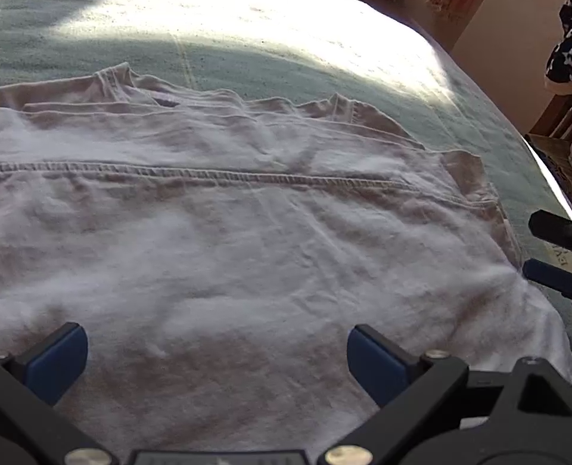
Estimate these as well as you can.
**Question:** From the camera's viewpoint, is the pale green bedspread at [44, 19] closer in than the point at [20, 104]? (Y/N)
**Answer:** N

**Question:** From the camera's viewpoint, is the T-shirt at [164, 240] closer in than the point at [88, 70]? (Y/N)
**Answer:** Y

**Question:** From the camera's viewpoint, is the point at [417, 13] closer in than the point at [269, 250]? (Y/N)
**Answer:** N

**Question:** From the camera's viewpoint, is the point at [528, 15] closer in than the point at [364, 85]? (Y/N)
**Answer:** N

